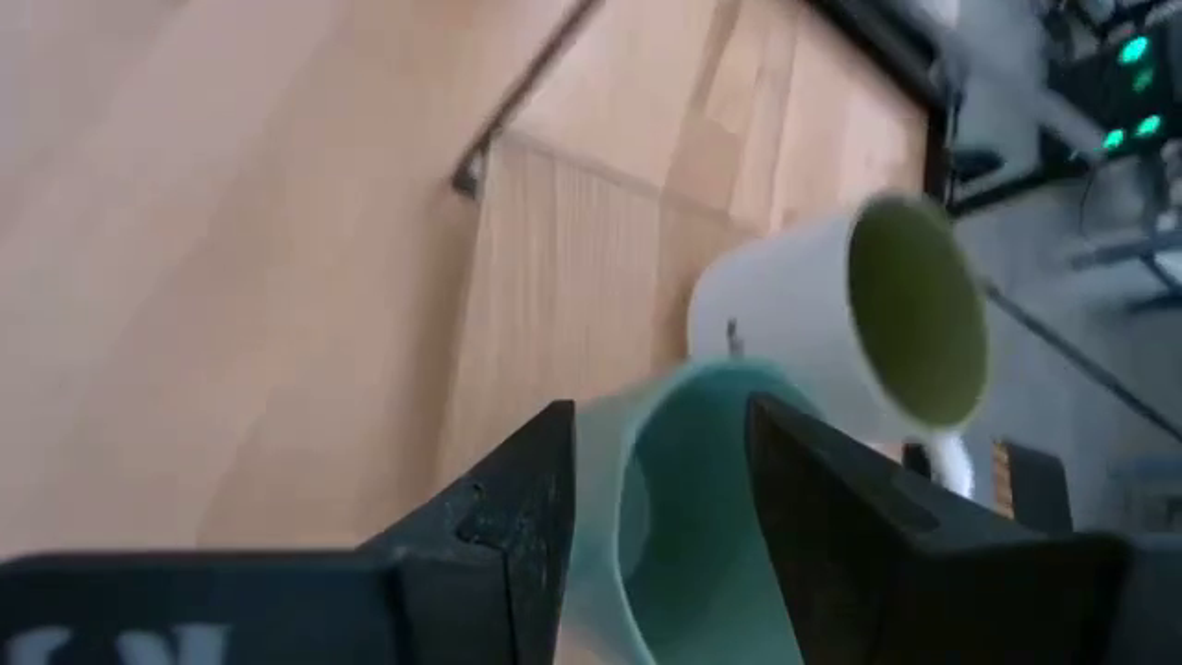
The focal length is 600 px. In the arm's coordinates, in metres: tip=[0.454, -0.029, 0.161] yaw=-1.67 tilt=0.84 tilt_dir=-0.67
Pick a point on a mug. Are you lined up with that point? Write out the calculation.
Mug: at (843, 298)
Going straight down, the gripper lands at: (403, 488)
Error right in the picture ≈ 0.107 m
Error up in the picture ≈ 0.059 m
Picture right, in the arm's axes = (cos(yaw), sin(yaw)) = (cos(-1.67), sin(-1.67)) = (-0.099, -0.995)
Picture up, in the arm's axes = (-sin(yaw), cos(yaw)) = (0.995, -0.099)
Move = error right × picture right + error up × picture up = 0.107 × (-0.099, -0.995) + 0.059 × (0.995, -0.099) = (0.048, -0.112) m
Target = tip + move = (0.454, -0.029) + (0.048, -0.112) = (0.502, -0.141) m
Distance to move = √(0.048² + (-0.112)²) = 0.122 m
Lined up (within 0.02 m)? 0.122 ≥ 0.02, so no
